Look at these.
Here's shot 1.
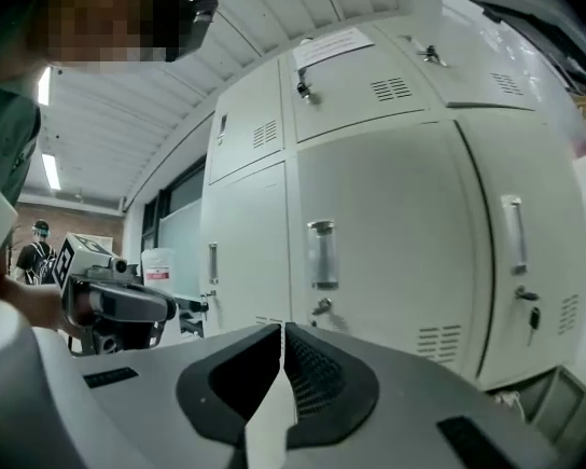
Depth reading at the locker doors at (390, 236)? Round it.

~8 inches

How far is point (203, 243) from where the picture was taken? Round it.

~16 inches

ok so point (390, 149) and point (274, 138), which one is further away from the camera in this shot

point (274, 138)

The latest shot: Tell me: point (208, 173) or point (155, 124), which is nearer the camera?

point (208, 173)

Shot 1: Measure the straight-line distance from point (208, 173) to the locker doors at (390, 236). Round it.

~19 inches

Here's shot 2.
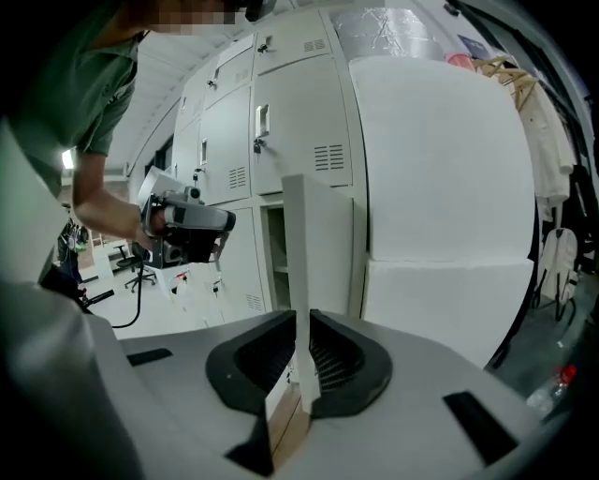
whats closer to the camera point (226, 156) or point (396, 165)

point (396, 165)

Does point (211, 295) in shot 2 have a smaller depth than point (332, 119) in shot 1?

no

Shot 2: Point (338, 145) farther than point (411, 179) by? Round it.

~2 inches

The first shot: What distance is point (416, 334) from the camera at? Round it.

~7 inches

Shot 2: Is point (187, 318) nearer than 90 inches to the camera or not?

yes

